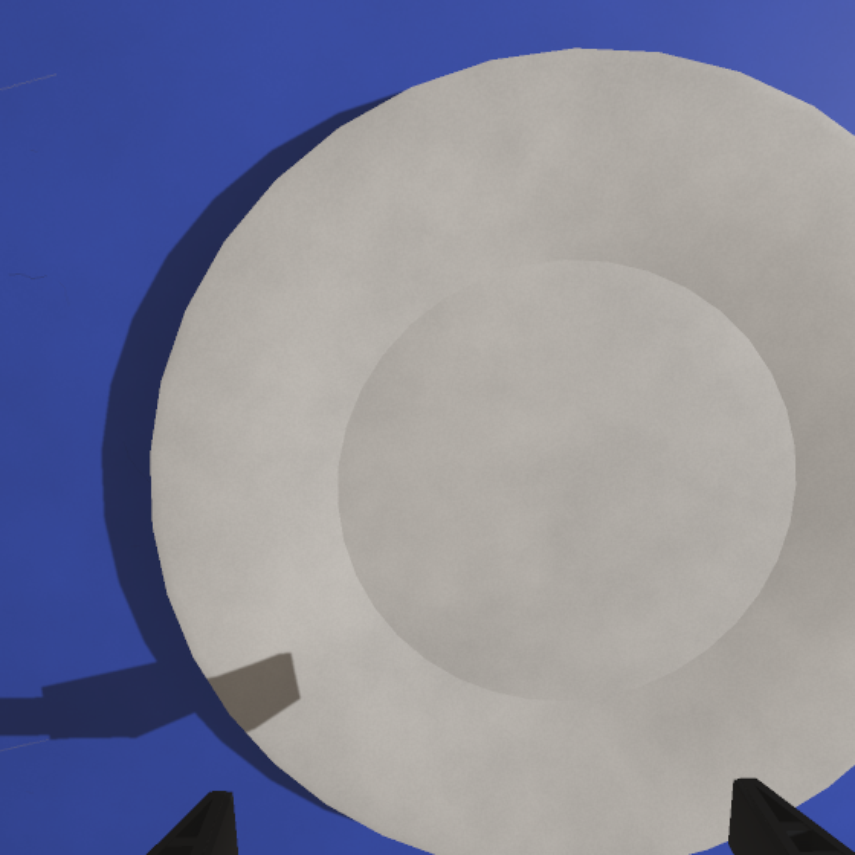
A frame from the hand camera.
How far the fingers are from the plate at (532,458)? Estimated at 11.1 centimetres.
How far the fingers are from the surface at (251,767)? Estimated at 14.3 centimetres.
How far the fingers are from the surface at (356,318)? Estimated at 13.3 centimetres.
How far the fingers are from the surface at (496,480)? Estimated at 10.7 centimetres.
